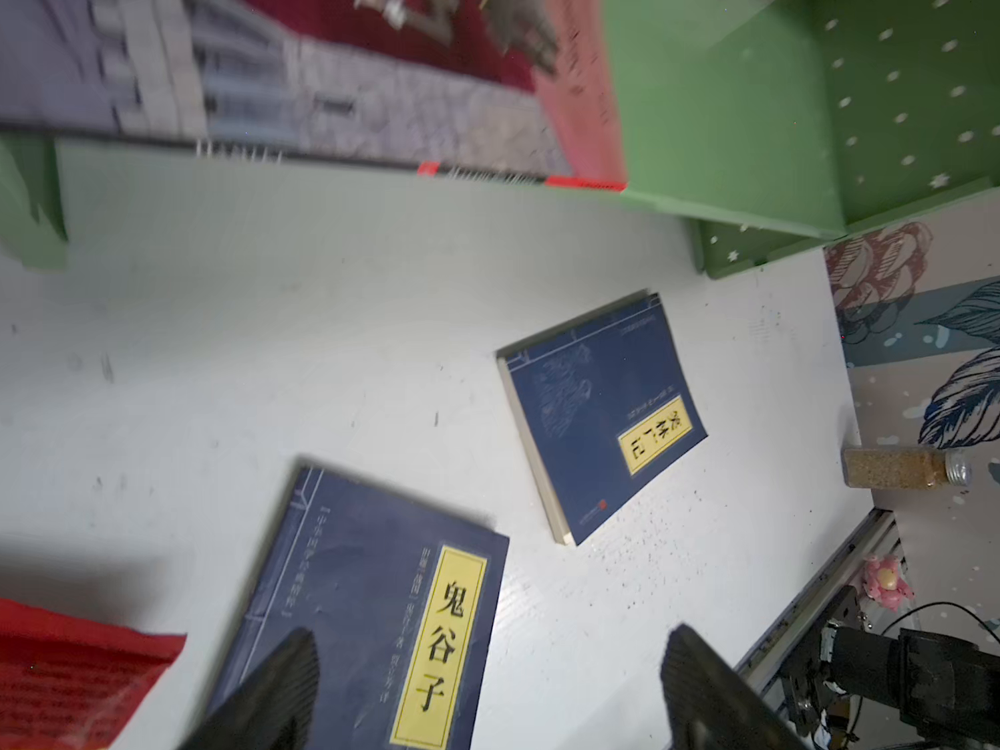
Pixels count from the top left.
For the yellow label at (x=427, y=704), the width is 1.2 inches.
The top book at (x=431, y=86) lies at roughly 5.6 inches from the camera.
